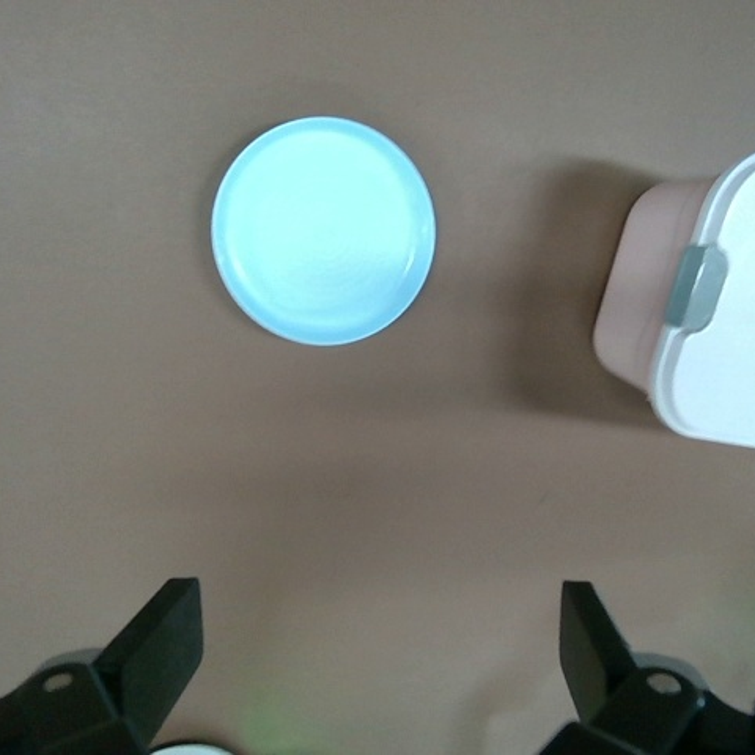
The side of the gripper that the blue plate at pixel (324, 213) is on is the left.
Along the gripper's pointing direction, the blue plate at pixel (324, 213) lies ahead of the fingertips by 0.365 meters.
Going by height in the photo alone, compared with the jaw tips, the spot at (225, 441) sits higher.
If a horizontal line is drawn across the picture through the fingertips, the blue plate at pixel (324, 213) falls above it.
